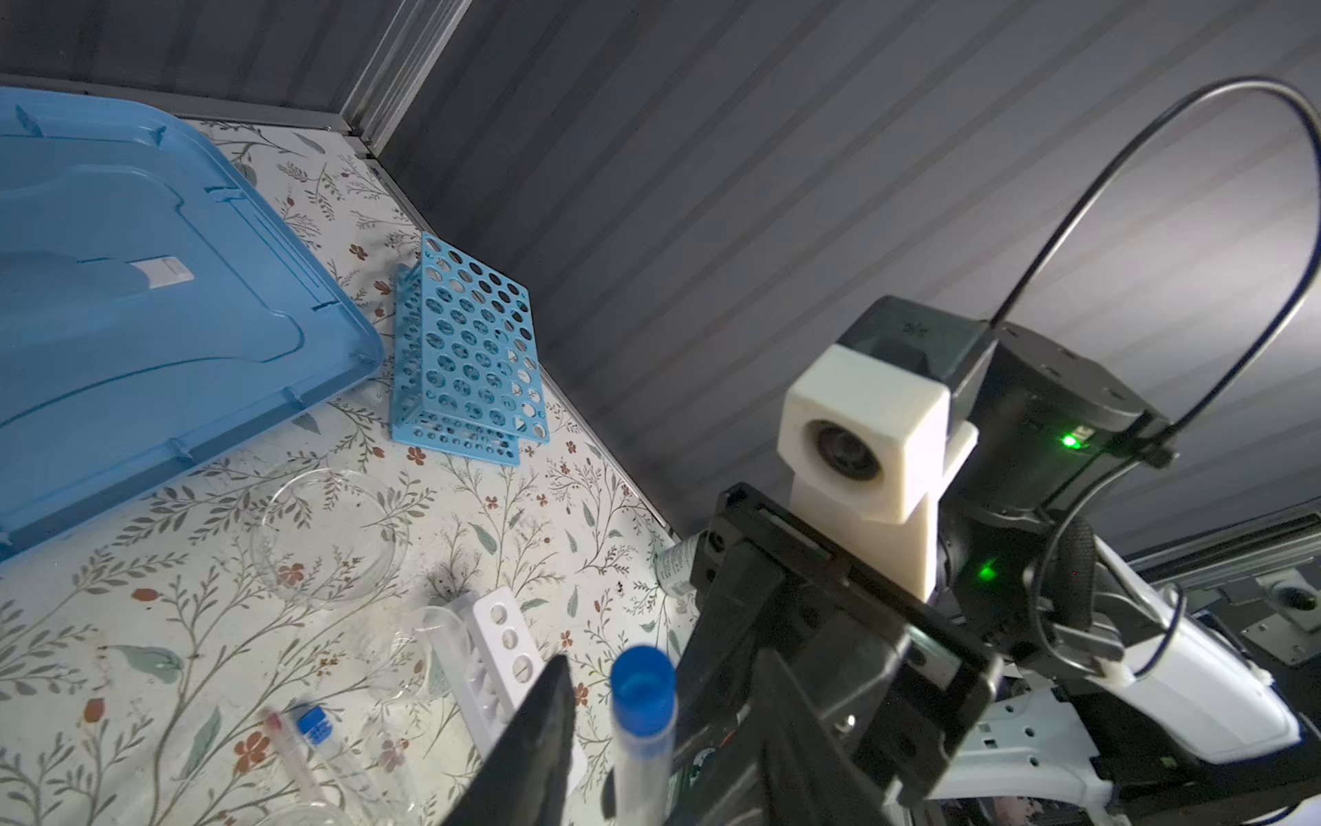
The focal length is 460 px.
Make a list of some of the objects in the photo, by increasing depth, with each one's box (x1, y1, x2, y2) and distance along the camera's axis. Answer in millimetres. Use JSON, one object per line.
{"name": "clear petri dish", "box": [252, 469, 407, 608], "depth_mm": 326}
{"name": "blue plastic tray", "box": [391, 233, 549, 465], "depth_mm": 417}

